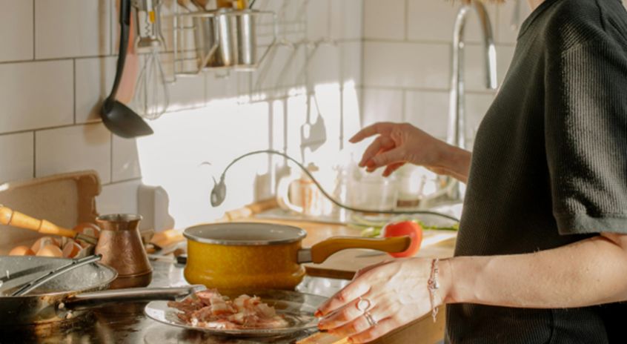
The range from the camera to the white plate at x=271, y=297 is 1.525 meters.
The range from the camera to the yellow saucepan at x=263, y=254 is 1.540 meters.
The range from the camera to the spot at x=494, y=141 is 1.355 meters.
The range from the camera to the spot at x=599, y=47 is 1.243 meters.
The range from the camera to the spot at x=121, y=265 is 1.541 meters.
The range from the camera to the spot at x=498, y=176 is 1.350 meters.
